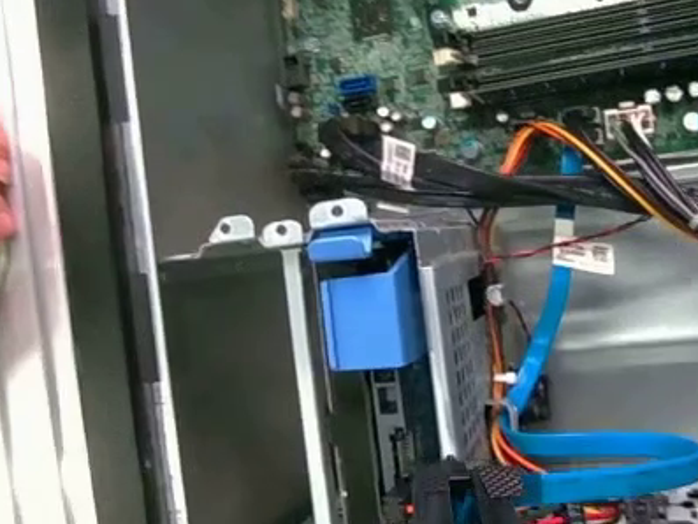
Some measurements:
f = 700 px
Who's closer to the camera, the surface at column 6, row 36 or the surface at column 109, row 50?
surface at column 109, row 50
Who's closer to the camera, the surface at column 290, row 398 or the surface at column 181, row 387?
surface at column 181, row 387
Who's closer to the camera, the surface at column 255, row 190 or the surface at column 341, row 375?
surface at column 341, row 375
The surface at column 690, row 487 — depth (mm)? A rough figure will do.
303
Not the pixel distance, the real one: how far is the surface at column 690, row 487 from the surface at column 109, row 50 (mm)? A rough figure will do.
292
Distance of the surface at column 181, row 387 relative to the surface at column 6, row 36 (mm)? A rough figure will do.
318
